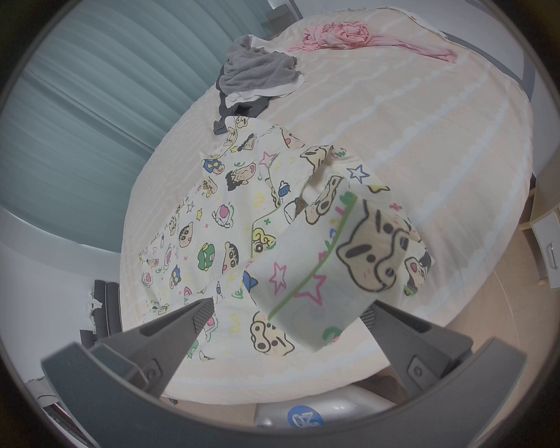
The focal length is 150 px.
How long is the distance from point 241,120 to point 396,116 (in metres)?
0.277

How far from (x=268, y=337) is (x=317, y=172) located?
0.189m

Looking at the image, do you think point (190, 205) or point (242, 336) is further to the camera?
point (190, 205)

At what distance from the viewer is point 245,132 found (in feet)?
0.891

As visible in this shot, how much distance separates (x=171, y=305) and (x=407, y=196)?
0.396 m

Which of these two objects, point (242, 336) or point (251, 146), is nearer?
point (242, 336)

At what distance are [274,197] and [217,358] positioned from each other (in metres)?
0.240

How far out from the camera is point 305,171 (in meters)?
0.156

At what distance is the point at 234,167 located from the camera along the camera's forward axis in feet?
0.822

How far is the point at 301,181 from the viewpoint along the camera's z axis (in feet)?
0.520

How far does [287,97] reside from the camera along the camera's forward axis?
277 millimetres

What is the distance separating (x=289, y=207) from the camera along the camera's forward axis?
169mm

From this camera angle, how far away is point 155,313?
0.229 m

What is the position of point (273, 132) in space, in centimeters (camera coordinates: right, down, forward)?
(-0.9, -13.5, 20.1)

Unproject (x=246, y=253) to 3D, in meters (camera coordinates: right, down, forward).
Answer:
(-0.043, 0.037, 0.190)

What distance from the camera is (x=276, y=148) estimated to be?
196 mm

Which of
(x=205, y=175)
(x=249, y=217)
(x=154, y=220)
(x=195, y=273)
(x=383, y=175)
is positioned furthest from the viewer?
(x=154, y=220)

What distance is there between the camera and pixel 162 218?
1.257 feet

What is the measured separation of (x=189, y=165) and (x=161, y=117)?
3.824ft

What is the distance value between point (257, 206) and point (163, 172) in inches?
23.30

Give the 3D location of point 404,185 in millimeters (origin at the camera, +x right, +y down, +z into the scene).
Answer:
(136, -43, 133)

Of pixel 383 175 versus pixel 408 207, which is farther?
pixel 383 175

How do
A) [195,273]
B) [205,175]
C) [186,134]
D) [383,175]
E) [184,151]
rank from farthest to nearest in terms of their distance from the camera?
[186,134]
[184,151]
[205,175]
[195,273]
[383,175]
